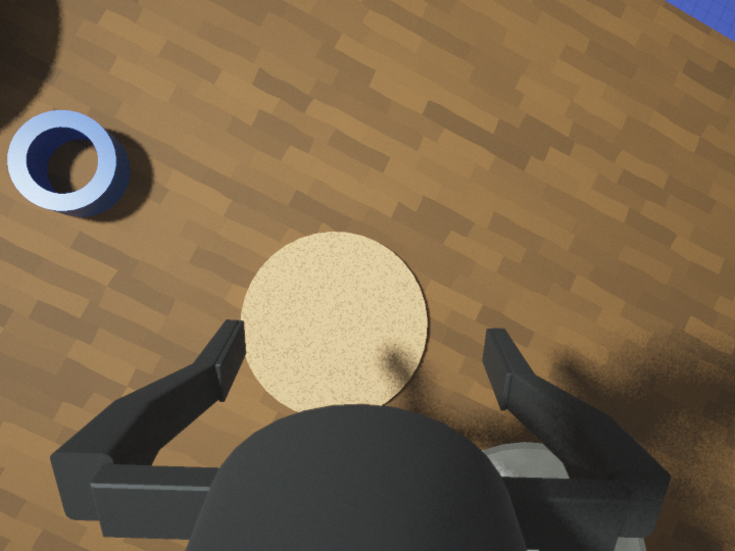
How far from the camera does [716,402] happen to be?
0.29 meters

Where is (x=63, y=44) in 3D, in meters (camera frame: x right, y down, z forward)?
(-0.156, -0.119, 0.253)

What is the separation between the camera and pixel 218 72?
26.1cm

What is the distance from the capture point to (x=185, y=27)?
26.0 cm

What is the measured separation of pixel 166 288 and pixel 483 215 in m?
0.17

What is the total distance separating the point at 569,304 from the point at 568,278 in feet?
0.05

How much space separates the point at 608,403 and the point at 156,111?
294 mm

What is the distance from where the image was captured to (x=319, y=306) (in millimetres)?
258

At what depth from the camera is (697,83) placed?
295 mm

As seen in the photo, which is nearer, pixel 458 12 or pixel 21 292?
pixel 21 292

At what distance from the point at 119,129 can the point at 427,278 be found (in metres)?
0.18

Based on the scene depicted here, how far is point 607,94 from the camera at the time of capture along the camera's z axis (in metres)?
0.29

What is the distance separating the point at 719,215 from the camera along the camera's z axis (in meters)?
0.29

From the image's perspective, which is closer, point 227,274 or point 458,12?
point 227,274

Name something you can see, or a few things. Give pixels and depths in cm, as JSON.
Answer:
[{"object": "coaster", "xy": [334, 322], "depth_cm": 25.9}]

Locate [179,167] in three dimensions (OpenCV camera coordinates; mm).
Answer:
(-98, -56, 257)

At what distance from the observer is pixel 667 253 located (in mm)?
288

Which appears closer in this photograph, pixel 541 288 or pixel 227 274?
pixel 227 274
